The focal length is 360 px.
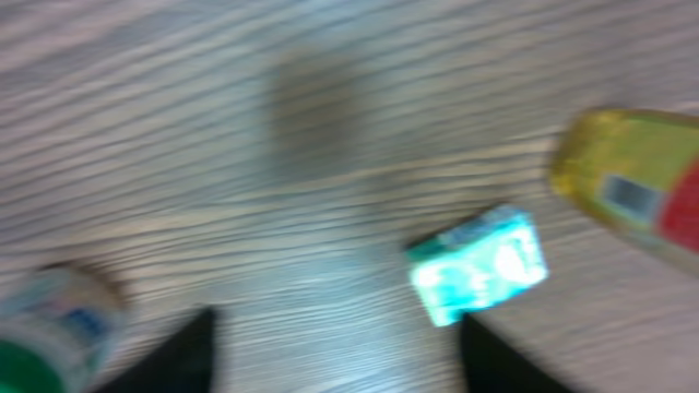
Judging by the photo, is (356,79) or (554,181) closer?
(356,79)

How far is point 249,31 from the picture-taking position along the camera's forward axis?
0.180 meters

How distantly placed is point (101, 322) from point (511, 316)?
0.271 metres

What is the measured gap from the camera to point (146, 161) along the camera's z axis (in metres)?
0.198

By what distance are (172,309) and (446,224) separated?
19.0 cm

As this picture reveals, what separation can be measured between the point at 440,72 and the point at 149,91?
6.20 inches

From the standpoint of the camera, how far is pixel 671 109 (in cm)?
21.6

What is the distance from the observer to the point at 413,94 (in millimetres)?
198

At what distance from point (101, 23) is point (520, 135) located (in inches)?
9.25

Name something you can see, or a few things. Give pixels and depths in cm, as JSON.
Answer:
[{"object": "yellow bottle", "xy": [640, 197], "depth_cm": 16.4}, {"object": "small teal packet", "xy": [480, 262], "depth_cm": 20.5}]

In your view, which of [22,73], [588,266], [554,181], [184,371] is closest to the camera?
[184,371]

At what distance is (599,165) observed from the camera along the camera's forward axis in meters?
0.187

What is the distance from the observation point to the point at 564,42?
19.6 centimetres

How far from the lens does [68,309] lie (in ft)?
0.616

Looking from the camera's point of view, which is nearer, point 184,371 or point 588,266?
point 184,371

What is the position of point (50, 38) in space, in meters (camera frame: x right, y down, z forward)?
(-0.146, -0.077, 0.173)

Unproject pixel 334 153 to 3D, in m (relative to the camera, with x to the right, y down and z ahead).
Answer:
(-0.007, -0.024, 0.207)

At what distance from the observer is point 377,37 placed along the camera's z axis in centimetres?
18.6
